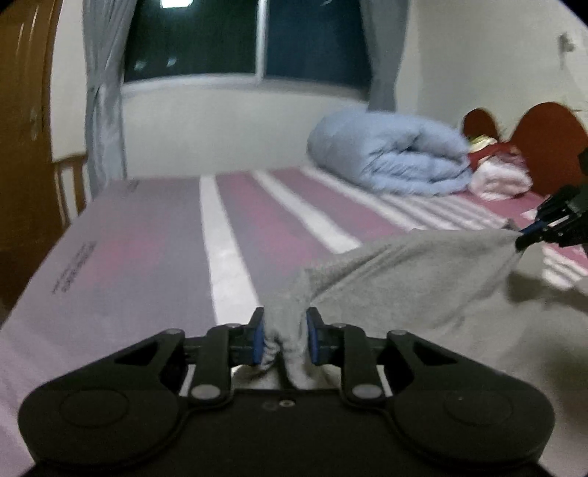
The image puts the point at (193,188) at a depth of 811 millimetres.
Measured from the camera, the point at (241,241) is 481 millimetres away.
In this photo, of the point at (288,261) and the point at (489,76), the more distant one is the point at (489,76).
The straight-line distance between the point at (103,250) and the point at (241,241) is 264 millimetres.
Of the point at (222,149) and the point at (103,250), the more distant from the viewpoint is the point at (222,149).
Straight-line distance, the point at (489,76) to the point at (193,188): 1789 millimetres.
